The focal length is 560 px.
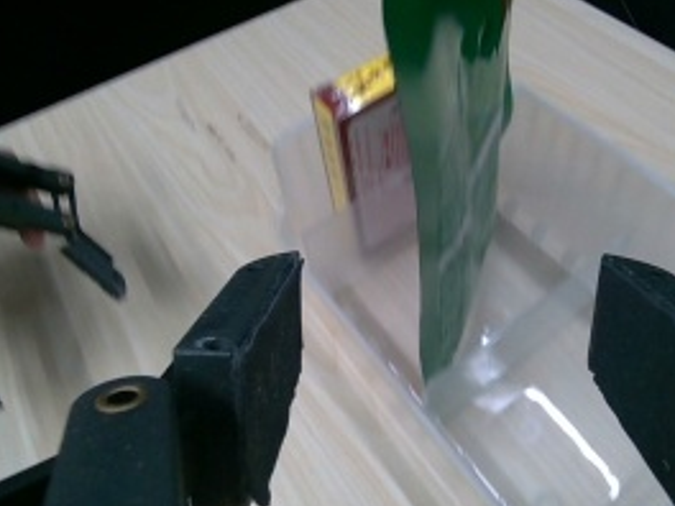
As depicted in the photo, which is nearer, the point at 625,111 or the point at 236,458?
the point at 236,458

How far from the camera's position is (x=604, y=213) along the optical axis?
0.887ft

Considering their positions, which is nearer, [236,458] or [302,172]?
[236,458]

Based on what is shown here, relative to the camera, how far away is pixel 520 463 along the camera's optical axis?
263 mm

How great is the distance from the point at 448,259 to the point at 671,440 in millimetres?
123

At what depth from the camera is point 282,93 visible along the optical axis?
45.9cm

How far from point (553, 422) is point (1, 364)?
1.040 ft

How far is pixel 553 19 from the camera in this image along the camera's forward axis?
0.47 metres

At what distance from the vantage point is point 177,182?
41.6 centimetres

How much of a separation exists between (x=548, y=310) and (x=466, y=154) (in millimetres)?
115

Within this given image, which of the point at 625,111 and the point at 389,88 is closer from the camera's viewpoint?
the point at 389,88

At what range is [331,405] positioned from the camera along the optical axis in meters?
0.30

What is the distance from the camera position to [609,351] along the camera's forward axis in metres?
0.09

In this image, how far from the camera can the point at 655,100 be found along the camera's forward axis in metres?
0.39

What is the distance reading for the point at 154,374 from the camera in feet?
1.07

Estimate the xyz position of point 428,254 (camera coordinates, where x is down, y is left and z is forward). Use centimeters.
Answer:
(0.0, -2.8, 17.0)

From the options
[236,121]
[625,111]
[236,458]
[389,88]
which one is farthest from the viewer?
[236,121]

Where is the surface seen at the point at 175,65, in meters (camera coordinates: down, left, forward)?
(-0.165, 0.140, 0.501)

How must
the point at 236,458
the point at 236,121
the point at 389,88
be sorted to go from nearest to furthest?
the point at 236,458 < the point at 389,88 < the point at 236,121

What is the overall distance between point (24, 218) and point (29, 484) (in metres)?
0.26

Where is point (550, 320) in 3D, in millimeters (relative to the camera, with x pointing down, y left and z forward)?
(34, -108, 273)

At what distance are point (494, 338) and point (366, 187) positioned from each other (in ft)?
0.33

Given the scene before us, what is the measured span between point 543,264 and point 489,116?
6.20 inches
